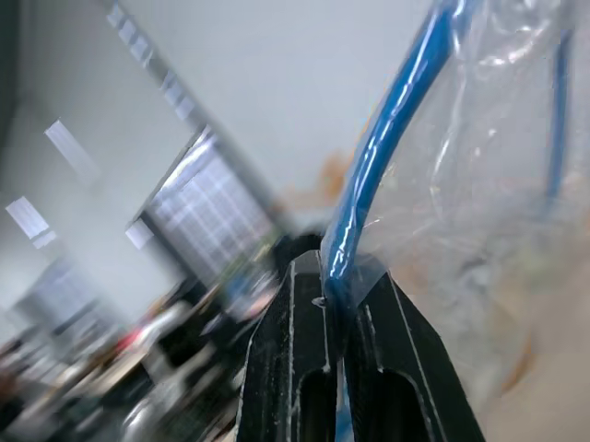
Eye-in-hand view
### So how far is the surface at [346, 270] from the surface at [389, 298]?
The distance is about 10mm.

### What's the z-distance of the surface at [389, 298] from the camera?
Around 70mm.

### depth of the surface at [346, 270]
Depth: 75mm.

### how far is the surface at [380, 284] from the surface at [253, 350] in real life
About 28mm, straight-line.

